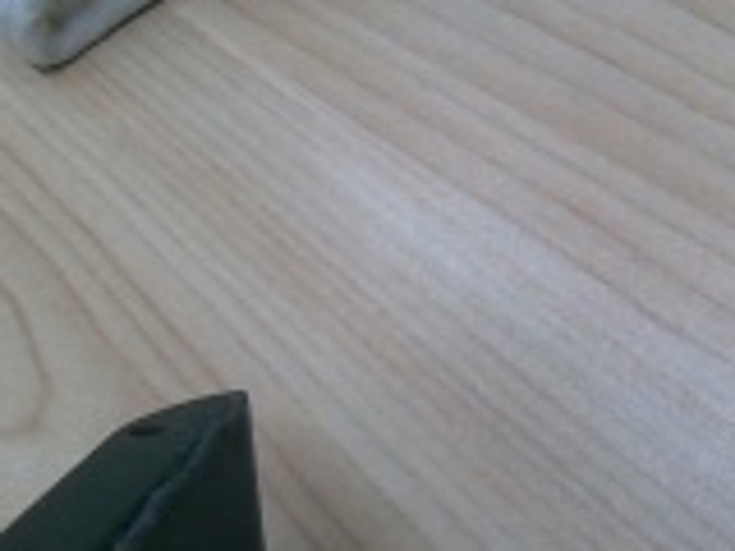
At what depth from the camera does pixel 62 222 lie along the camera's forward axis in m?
0.135

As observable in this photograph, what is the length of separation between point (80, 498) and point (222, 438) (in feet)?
0.043

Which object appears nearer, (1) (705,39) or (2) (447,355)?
(2) (447,355)

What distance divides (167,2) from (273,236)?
0.047 m

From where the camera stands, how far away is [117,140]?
14.2cm

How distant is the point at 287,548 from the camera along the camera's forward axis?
4.17 inches

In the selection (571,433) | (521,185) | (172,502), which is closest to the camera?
(172,502)

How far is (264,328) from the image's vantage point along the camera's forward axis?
12.2 centimetres

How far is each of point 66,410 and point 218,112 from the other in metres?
0.046

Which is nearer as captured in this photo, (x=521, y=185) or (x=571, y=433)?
(x=571, y=433)

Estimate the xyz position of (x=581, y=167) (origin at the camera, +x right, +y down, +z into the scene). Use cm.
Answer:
(2.8, -1.4, 12.8)

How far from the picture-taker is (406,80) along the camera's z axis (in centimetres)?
14.1

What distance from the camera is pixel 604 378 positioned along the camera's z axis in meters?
0.110

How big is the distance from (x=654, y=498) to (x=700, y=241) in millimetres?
35

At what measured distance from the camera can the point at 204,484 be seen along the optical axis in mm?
78

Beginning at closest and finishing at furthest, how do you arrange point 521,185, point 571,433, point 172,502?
point 172,502 → point 571,433 → point 521,185

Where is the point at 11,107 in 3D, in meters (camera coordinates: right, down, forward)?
(-0.046, -0.022, 0.149)

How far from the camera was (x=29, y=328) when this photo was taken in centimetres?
12.7

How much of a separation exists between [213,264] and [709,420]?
6.2 cm

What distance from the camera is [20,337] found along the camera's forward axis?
12.6 centimetres

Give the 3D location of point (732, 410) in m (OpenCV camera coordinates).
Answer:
(0.040, 0.015, 0.105)

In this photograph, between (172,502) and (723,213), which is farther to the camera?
(723,213)

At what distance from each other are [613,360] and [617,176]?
0.027 metres
